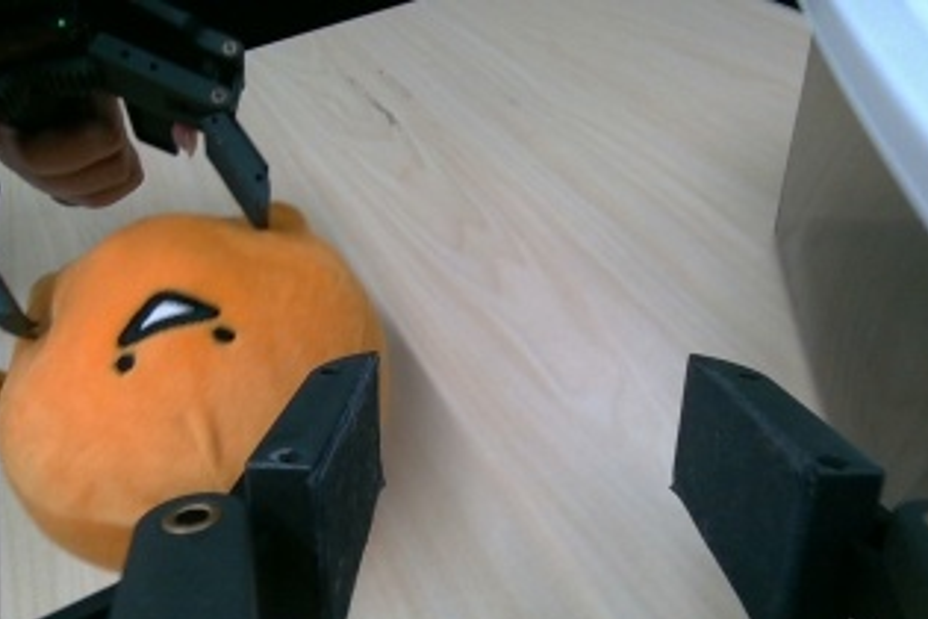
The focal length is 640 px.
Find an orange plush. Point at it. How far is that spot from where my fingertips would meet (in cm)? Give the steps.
Where the fingertips would meet: at (518, 403), depth ≈ 11.2 cm
Orange plush: at (192, 316), depth ≈ 17.8 cm
Ahead = object depth − fingertip depth = 17.8 − 11.2 = 6.6 cm
Right of the fingertips ≈ -8.6 cm
Down from the fingertips ≈ -1.9 cm
Straight-line distance = √(ahead² + right² + down²) = √(6.6² + (-8.6)² + (-1.9)²) = 11.0 cm
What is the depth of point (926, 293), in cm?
18.6
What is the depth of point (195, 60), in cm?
24.3
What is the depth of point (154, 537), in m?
0.062
